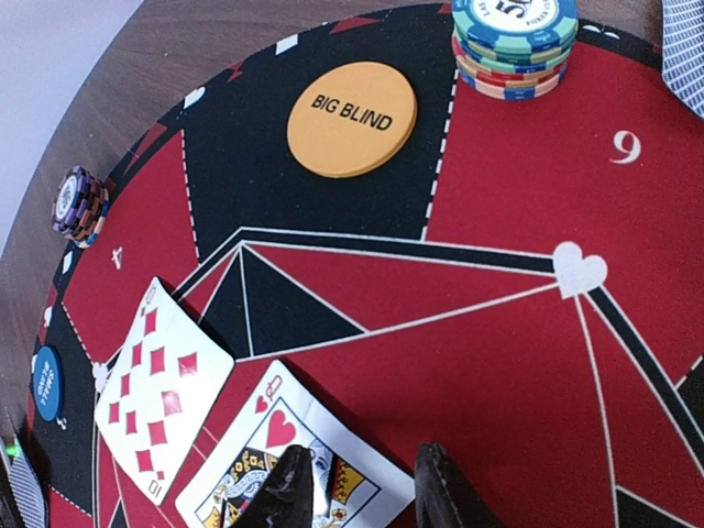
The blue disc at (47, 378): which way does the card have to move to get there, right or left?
left
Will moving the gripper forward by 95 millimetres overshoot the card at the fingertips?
yes
